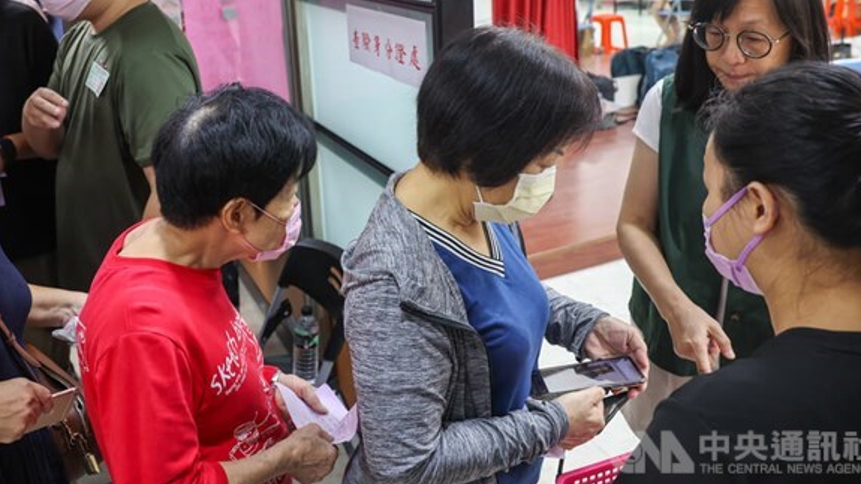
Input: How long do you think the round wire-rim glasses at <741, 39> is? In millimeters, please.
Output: It measures roughly 137mm.
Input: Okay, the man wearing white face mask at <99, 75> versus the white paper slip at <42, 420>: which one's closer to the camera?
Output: The white paper slip.
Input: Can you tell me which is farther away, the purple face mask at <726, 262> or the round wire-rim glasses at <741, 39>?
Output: The round wire-rim glasses lies farther out.
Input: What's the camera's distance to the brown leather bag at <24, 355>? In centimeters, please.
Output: Its depth is about 126.5cm.
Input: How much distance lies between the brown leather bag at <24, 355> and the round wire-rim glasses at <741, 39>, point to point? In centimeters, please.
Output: Looks like 106.8cm.
